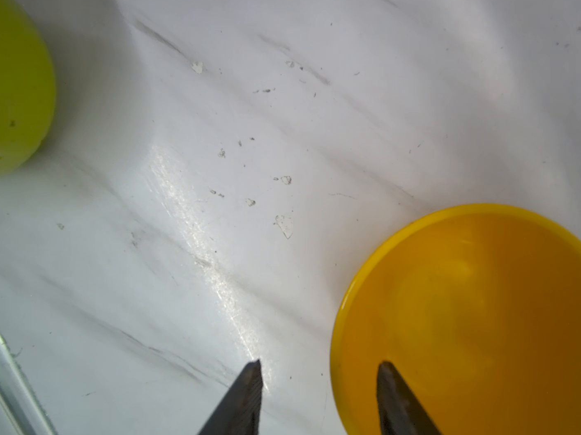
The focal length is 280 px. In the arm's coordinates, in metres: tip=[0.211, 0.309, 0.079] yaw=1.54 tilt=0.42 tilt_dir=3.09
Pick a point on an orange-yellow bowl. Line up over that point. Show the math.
Orange-yellow bowl: at (487, 329)
Going straight down, the gripper lands at: (312, 306)
Offset right in the image ~ 0.098 m
Offset up in the image ~ -0.010 m
Image right, in the arm's axes = (cos(yaw), sin(yaw)) = (cos(1.54), sin(1.54)) = (0.031, 1.000)
Image up, in the arm's axes = (-sin(yaw), cos(yaw)) = (-1.000, 0.031)
Move = offset right * image right + offset up * image up = 0.098 * (0.031, 1.000) + (-0.010) * (-1.000, 0.031) = (0.013, 0.098) m
New position = tip + move = (0.211, 0.309) + (0.013, 0.098) = (0.224, 0.407) m
Length of the move = sqrt(0.013**2 + 0.098**2) = 0.099 m
Already lined up (within 0.02 m)? 0.099 >= 0.02, so no
